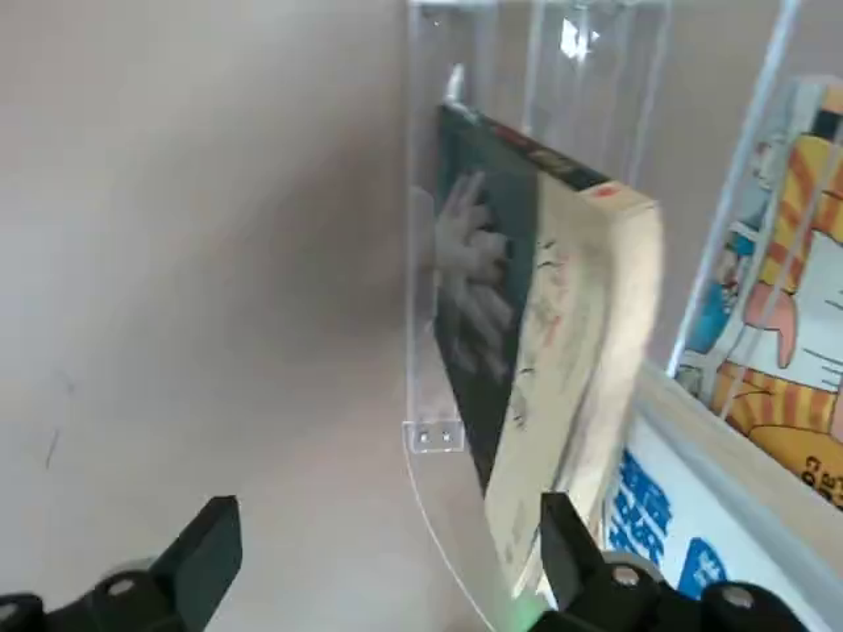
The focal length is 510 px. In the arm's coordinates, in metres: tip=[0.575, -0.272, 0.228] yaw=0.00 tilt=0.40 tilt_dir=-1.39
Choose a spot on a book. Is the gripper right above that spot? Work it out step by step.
Book: at (548, 246)
Spot straight below the gripper: (386, 239)
Gap right in the picture ≈ 0.053 m
Gap up in the picture ≈ 0.063 m
Picture right, in the arm's axes = (cos(yaw), sin(yaw)) = (cos(0.00), sin(0.00)) = (1.000, 0.000)
Picture up, in the arm's axes = (-sin(yaw), cos(yaw)) = (0.000, 1.000)
Move = gap right × picture right + gap up × picture up = 0.053 × (1.000, 0.000) + 0.063 × (0.000, 1.000) = (0.053, 0.063) m
Goal = tip + move = (0.575, -0.272) + (0.053, 0.063) = (0.628, -0.209) m
Length of the move = √(0.053² + 0.063²) = 0.082 m
Lined up (within 0.02 m)? 0.082 ≥ 0.02, so no
